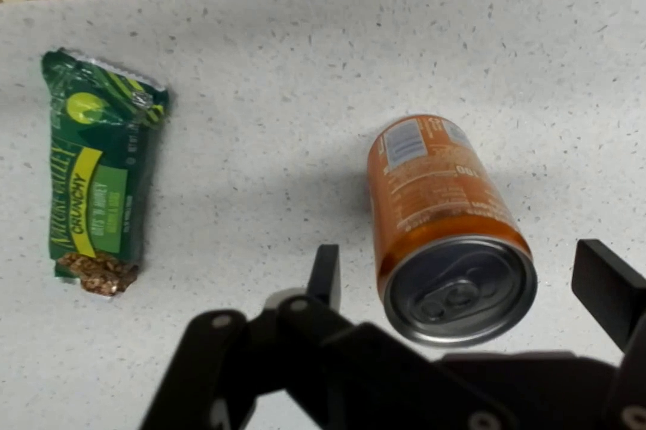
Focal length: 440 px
Camera stays still; the can located at <452, 252> moves. Right or left to be horizontally centred?
left
From the camera's view, to reach the green granola bar wrapper located at <106, 103>, which way must the can located at <452, 252> travel horizontally?
left
Is the can located at <452, 252> too wide for fingers limited to a 10 cm opening?
No
